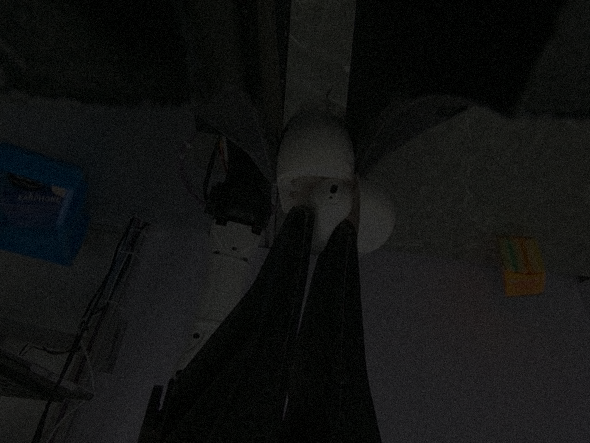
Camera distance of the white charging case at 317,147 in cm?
10.2

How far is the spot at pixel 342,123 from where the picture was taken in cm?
11.0

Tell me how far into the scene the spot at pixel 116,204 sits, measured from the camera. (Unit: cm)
73.8

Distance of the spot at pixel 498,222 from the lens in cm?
65.7

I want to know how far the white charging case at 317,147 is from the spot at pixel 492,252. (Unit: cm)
77.0

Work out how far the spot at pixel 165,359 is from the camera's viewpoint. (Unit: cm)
67.7

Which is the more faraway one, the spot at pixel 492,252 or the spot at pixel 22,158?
spot at pixel 492,252

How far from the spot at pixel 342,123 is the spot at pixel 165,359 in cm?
68.9

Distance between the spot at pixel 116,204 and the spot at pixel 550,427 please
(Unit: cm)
94.5

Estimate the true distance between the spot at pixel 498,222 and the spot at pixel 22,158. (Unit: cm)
84.2

